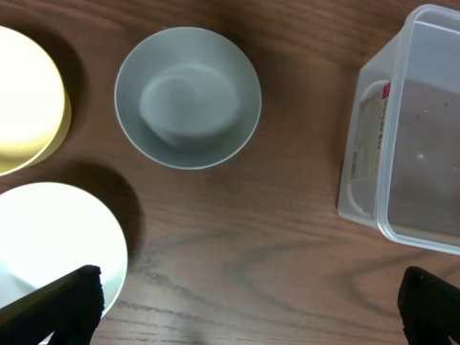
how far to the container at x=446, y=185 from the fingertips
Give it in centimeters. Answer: 32.7 cm
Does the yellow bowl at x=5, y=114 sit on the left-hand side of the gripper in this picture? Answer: yes
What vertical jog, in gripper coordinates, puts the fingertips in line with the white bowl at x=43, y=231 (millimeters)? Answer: down by 94 mm
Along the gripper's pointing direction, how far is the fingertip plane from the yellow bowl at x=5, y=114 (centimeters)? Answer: 19.9 cm
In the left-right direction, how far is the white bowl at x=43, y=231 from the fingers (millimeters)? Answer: left by 179 mm
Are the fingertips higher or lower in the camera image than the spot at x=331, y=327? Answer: higher
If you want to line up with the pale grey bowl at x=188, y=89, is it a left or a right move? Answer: left
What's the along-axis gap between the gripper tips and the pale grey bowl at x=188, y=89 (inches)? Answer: 9.2 in
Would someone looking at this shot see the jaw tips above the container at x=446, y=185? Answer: no
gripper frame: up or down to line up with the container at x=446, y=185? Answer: down
